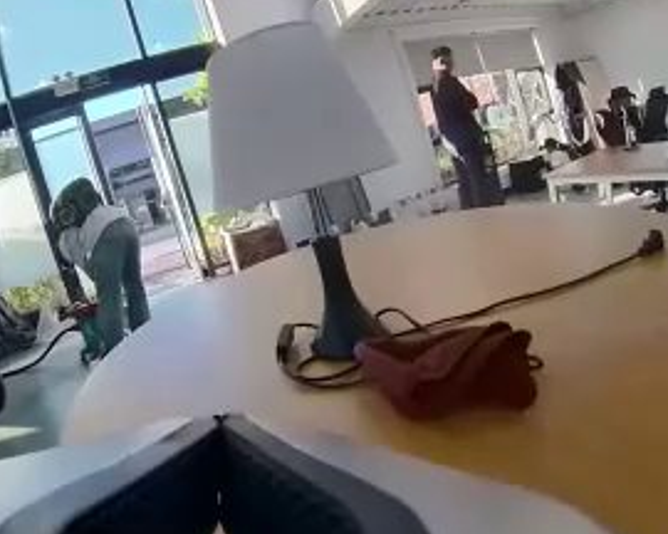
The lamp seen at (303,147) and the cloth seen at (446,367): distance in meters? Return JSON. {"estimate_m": 0.2}
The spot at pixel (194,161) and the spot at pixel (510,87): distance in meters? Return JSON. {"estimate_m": 4.4}
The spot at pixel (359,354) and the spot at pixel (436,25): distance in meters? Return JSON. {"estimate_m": 5.3}
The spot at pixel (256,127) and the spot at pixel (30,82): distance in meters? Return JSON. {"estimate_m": 4.3}
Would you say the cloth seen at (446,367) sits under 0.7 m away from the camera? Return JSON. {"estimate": true}
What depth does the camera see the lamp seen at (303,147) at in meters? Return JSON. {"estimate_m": 0.3}
